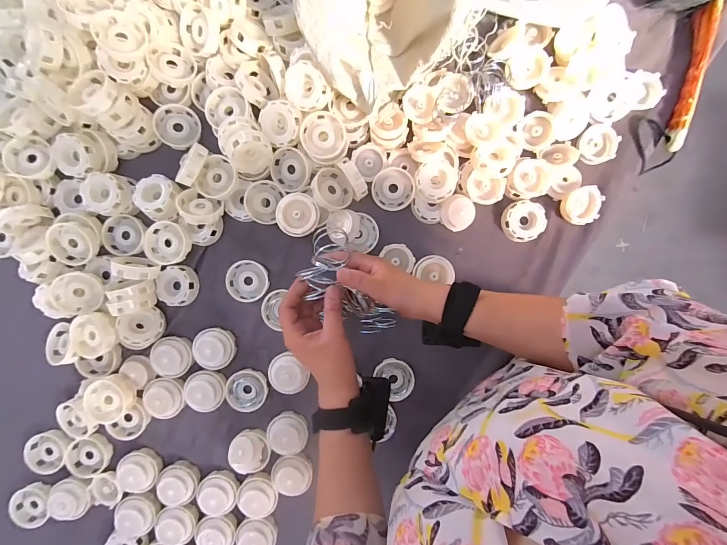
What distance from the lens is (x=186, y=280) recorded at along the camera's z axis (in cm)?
49.9

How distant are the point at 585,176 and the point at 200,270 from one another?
22.75 inches

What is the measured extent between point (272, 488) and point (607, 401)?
18.71 inches

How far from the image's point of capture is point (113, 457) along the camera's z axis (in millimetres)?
523

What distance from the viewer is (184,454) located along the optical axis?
52.9cm

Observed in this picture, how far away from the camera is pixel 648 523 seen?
164 mm

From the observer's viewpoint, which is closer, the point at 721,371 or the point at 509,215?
the point at 721,371

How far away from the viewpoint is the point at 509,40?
0.477 meters

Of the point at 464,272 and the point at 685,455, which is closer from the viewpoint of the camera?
the point at 685,455

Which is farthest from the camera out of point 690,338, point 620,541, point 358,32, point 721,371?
point 358,32

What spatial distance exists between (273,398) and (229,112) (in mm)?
422

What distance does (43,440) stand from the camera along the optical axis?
1.716ft

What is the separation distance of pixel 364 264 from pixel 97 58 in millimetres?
451

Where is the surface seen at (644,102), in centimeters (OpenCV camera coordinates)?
(38.4, -23.3, 46.7)

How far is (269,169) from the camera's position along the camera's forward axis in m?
0.499

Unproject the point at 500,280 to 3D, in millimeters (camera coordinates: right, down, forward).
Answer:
(200, 11, 501)

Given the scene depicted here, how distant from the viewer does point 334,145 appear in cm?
47.4

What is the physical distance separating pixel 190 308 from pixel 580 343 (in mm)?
503

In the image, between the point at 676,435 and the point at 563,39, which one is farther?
the point at 563,39

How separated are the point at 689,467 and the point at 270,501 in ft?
1.676

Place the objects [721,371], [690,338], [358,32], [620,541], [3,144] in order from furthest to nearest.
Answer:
[3,144] > [358,32] > [690,338] > [721,371] > [620,541]

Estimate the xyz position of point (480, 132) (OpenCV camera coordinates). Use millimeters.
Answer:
(161, -193, 470)

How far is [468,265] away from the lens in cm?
51.3
